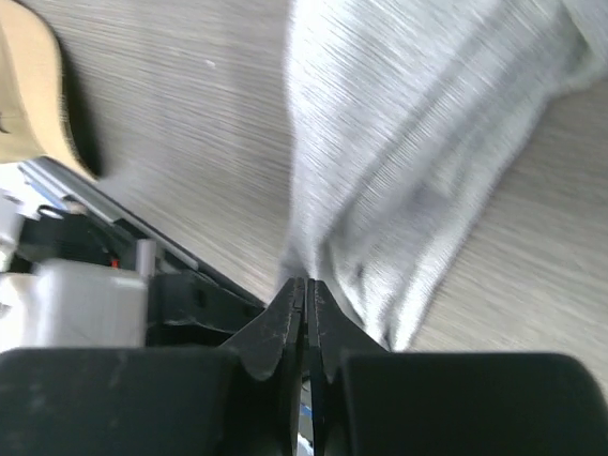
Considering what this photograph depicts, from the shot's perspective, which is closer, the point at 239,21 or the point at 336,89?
the point at 336,89

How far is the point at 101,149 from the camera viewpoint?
410 mm

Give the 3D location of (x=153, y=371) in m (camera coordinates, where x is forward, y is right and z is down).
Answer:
(0.034, -0.012, 0.012)

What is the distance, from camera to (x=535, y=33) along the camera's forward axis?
111mm

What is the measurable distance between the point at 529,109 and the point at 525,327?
0.301 feet

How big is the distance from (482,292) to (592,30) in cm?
10.6

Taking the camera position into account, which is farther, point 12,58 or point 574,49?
point 12,58

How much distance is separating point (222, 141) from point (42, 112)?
22.6 cm

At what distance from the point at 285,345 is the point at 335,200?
78 millimetres

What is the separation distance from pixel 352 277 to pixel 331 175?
6.1cm

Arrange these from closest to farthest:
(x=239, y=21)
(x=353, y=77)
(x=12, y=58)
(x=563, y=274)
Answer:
(x=353, y=77) → (x=563, y=274) → (x=239, y=21) → (x=12, y=58)

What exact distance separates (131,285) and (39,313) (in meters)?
0.022

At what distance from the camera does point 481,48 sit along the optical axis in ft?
0.377

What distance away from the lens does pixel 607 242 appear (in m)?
0.134

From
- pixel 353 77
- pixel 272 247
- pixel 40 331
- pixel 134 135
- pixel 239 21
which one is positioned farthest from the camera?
pixel 134 135

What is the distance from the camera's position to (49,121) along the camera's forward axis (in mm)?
376

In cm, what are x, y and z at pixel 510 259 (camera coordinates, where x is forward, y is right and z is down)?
(16.1, 8.0, 1.2)

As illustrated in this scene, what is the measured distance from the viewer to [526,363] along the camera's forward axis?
0.034 meters

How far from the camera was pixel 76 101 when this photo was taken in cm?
39.5

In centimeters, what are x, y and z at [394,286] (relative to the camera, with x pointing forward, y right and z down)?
(19.1, 4.1, 2.7)

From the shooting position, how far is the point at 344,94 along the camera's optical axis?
0.434 feet

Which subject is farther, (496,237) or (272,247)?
(272,247)

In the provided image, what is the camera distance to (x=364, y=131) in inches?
5.33
